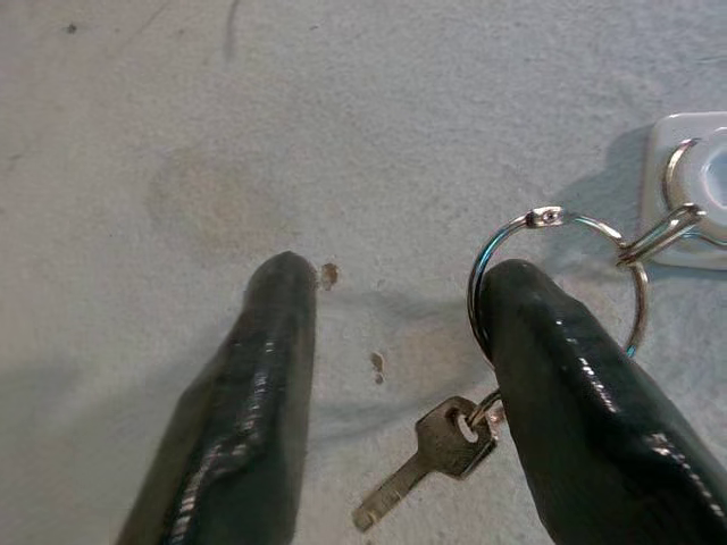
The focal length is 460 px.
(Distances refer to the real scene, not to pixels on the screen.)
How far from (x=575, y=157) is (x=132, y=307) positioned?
17.7 centimetres

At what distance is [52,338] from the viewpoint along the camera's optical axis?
20.6 centimetres

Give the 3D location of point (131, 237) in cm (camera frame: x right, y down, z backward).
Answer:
(-10.3, -1.2, -20.4)

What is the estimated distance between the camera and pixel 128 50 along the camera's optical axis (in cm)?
24.5

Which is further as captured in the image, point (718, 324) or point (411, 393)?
point (411, 393)

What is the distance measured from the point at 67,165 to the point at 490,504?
9.77 inches

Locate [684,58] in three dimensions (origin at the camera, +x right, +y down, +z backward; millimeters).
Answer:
(93, -60, -133)

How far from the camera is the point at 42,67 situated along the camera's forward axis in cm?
27.5

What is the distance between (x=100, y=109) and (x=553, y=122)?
222mm

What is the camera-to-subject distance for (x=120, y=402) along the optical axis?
0.593 feet

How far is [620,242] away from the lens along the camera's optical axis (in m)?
0.124

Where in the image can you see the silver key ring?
(556, 278)

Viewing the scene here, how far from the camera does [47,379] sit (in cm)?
20.0

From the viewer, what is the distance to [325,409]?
14.8 centimetres

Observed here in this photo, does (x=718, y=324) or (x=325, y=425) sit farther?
(x=325, y=425)

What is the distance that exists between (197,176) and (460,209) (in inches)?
4.59

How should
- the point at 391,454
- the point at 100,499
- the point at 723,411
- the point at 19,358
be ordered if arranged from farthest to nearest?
the point at 19,358 → the point at 100,499 → the point at 391,454 → the point at 723,411

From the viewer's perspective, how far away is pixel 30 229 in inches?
9.24
